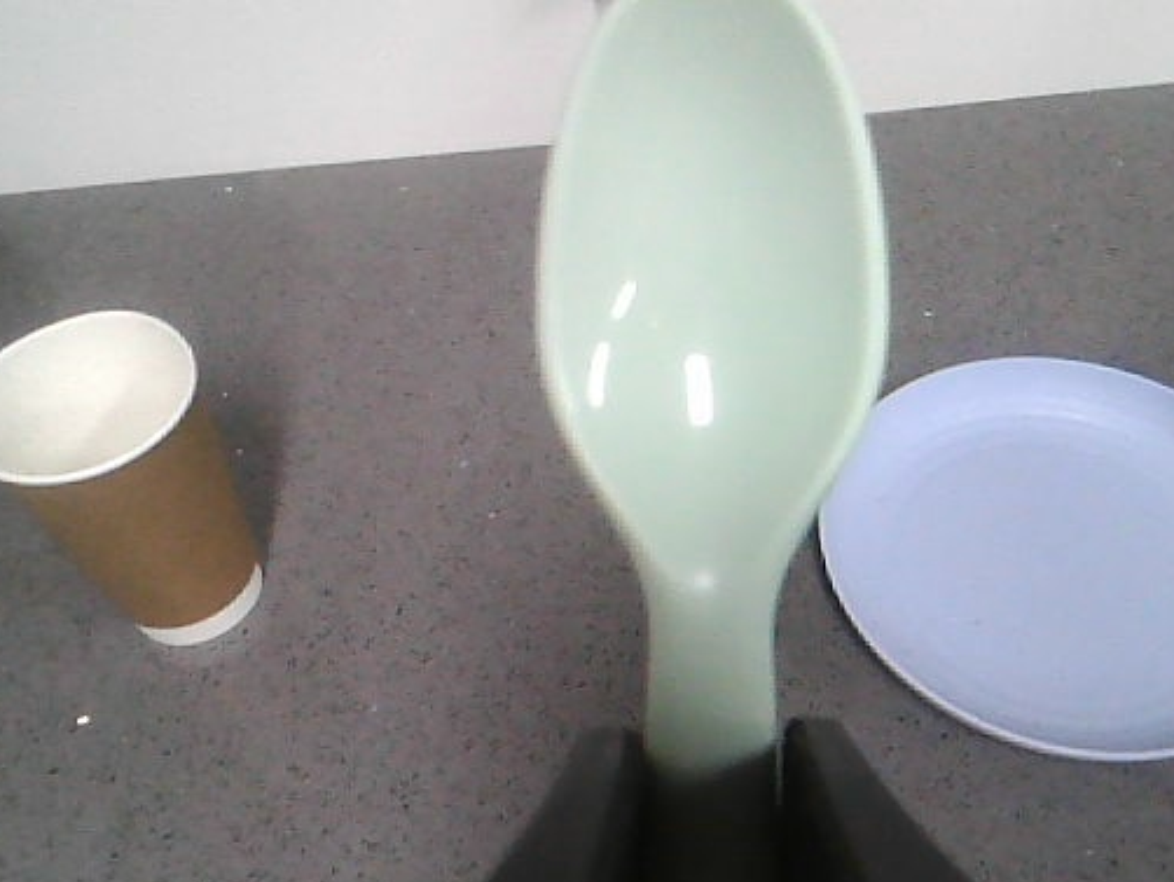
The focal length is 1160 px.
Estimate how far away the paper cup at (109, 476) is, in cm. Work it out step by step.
Physical size: about 14.1 cm
Opposite edges: (59, 324), (164, 642)
Apparent size = sqrt((164 - 59)^2 + (642 - 324)^2) = 335 px
Depth = focal length * physical size / apparent size = 1160 * 14.1 / 335 = 48.8 cm
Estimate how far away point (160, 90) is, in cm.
69.4
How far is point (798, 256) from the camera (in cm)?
16.2
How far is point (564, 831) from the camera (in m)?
0.096
